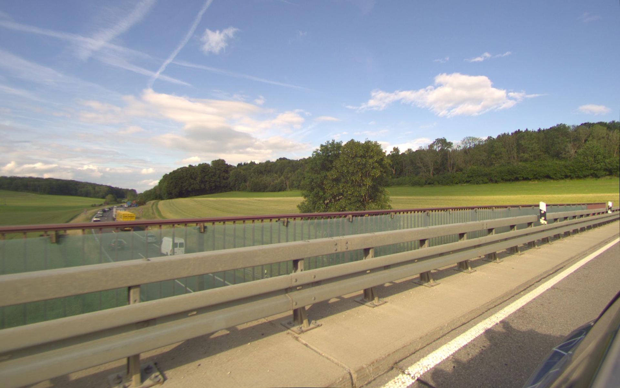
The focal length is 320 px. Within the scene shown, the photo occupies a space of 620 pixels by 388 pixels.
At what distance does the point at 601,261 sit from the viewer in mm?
7160

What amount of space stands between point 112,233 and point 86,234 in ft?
32.2

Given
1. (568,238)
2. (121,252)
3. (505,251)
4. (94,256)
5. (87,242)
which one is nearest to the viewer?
(505,251)

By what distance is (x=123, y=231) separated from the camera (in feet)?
242

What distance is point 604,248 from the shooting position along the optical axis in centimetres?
877

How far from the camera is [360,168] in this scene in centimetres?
3452

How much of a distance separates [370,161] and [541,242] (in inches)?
901

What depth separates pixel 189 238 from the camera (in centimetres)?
5576

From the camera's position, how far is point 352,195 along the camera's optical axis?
105ft

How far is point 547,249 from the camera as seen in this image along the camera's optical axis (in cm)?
782

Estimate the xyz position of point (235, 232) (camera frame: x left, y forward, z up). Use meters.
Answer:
(13.81, 63.14, -8.09)

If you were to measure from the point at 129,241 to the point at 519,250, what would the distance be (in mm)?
61953

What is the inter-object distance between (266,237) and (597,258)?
168ft

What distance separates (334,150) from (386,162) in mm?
5669

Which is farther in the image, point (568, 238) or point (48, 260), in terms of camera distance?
point (48, 260)

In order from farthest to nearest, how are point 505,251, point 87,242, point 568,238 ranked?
point 87,242, point 568,238, point 505,251

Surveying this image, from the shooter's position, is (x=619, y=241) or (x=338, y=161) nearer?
(x=619, y=241)

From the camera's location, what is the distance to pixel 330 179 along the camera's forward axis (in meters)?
34.7

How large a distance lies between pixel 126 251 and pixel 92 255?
7150 millimetres

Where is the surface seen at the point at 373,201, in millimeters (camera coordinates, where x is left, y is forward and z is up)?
(-7691, 36614, -1262)

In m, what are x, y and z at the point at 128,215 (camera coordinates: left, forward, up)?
(40.85, 73.83, -5.49)

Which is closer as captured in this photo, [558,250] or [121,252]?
[558,250]

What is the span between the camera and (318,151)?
123 ft
